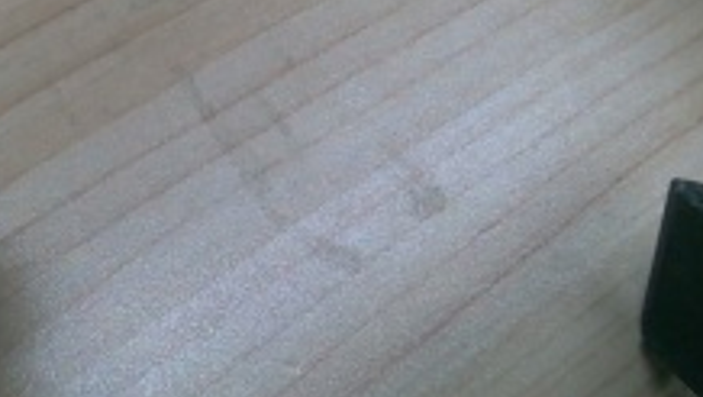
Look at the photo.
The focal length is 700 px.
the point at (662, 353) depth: 10.3cm.
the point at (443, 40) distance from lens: 12.2cm.
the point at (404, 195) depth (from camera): 11.0cm.
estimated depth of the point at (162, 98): 11.0cm.
